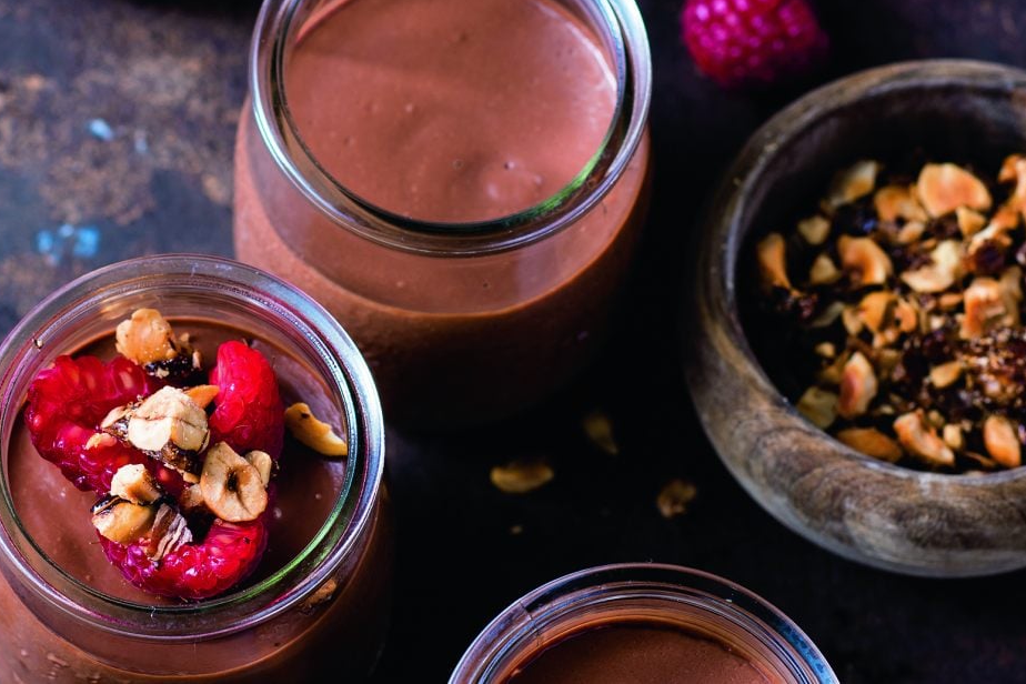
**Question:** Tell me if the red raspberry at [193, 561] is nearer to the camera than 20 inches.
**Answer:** yes

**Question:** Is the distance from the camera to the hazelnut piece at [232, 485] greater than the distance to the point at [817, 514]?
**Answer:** no

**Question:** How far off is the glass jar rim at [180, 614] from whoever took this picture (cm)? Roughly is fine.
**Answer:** 33 centimeters.

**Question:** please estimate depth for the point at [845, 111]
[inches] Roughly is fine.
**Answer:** 16 inches or so.

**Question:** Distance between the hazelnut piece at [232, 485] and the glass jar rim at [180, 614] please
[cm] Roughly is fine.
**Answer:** The distance is about 2 centimeters.

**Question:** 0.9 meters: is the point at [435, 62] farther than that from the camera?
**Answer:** no

